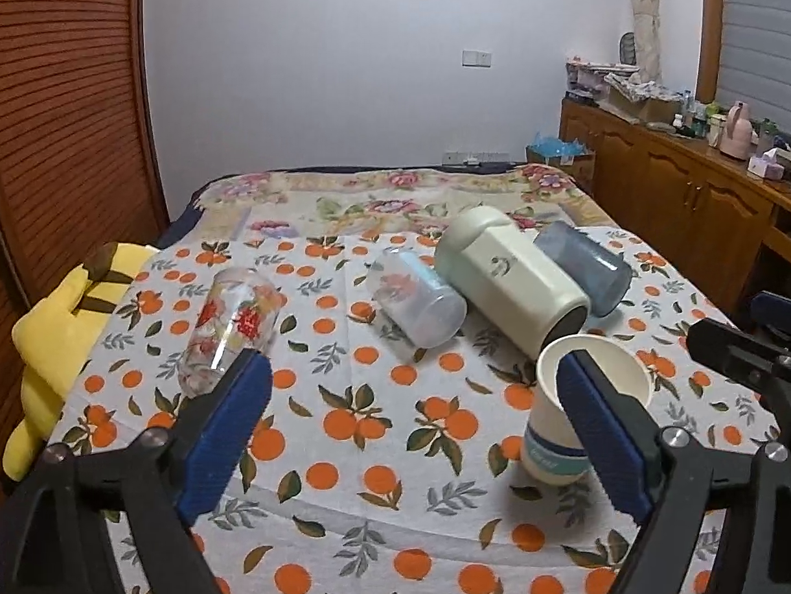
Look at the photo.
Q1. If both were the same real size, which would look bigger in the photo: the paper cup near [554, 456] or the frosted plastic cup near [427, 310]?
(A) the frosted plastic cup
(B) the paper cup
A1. (B) the paper cup

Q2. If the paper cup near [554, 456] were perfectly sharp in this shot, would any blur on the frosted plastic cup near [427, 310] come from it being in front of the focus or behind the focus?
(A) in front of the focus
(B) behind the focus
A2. (B) behind the focus

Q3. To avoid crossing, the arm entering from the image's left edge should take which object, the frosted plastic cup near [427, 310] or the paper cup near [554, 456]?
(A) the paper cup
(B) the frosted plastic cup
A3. (B) the frosted plastic cup

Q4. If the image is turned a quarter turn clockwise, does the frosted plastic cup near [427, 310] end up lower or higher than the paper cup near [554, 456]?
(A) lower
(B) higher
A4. (B) higher

